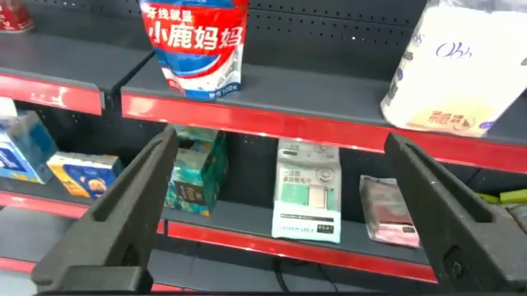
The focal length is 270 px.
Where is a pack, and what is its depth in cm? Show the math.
Pixel: (194, 28)
Endpoints: (154, 50), (242, 50)
Apparent span = 242 - 154 = 88 px
Physical span: about 12.2 cm
Depth = focal length * physical span / apparent span = 270 * 12.2 / 88 = 37.4 cm
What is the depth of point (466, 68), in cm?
32.8
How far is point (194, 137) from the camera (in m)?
0.621
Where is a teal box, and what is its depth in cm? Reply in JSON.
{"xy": [28, 146], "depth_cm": 61.7}
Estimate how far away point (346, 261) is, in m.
0.670
